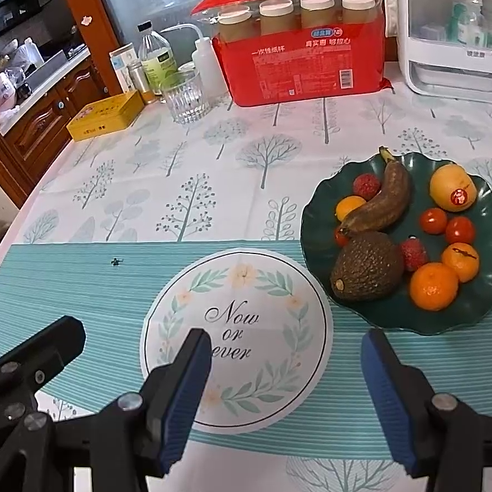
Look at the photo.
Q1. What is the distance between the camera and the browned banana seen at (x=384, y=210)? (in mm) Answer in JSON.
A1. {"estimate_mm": 331}

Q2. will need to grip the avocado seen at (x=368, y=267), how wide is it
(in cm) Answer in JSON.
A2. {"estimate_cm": 6.2}

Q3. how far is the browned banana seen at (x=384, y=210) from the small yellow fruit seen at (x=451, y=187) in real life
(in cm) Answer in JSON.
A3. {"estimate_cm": 8.5}

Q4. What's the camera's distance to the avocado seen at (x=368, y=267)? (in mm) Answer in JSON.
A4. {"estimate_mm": 282}

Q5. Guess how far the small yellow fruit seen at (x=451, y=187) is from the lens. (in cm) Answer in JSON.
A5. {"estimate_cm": 33.3}

